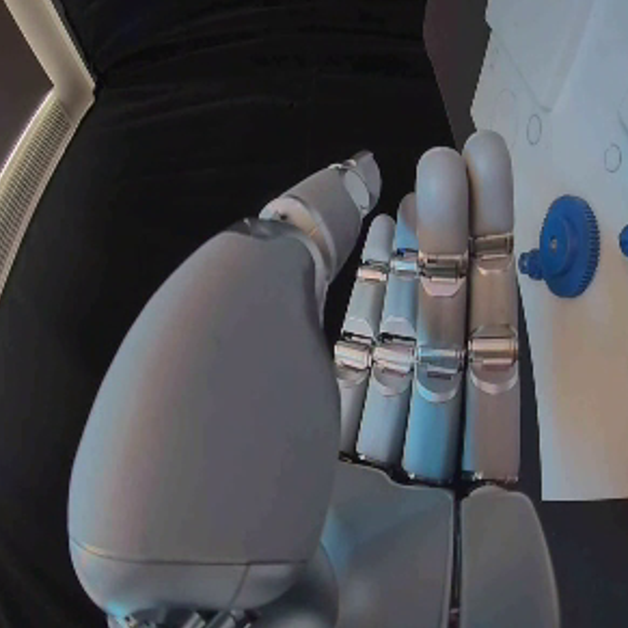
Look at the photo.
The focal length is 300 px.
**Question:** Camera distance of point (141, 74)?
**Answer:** approx. 105.4 centimeters

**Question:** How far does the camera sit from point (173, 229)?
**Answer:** approx. 81.1 centimeters

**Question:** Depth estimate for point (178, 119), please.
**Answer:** approx. 93.9 centimeters

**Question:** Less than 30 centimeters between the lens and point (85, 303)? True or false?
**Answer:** false

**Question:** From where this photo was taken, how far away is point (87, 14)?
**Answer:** approx. 89.4 centimeters

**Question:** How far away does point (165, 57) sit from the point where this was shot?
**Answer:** approx. 105.1 centimeters

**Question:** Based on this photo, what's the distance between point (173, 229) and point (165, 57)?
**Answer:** approx. 83.5 centimeters

